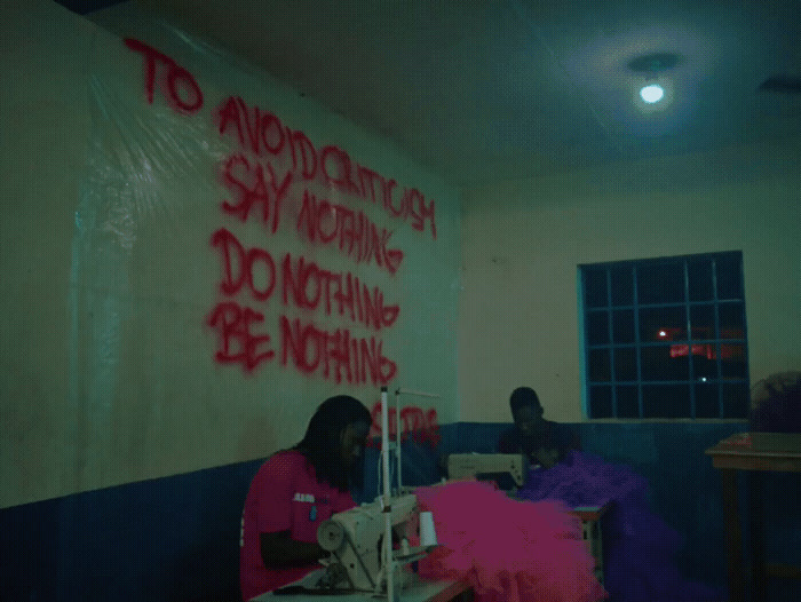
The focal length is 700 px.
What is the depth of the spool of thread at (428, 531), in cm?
244.3
